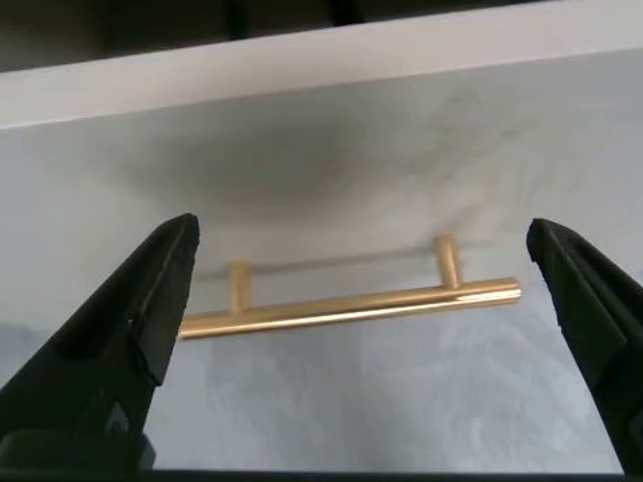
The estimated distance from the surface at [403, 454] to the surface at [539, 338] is 25.1 centimetres.
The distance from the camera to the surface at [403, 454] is 59.0 centimetres.
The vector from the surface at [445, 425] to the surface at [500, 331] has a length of 15.4 centimetres.
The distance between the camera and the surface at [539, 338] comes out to 61.5 centimetres.
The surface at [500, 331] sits 62.5 centimetres from the camera.
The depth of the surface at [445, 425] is 59.5 centimetres.
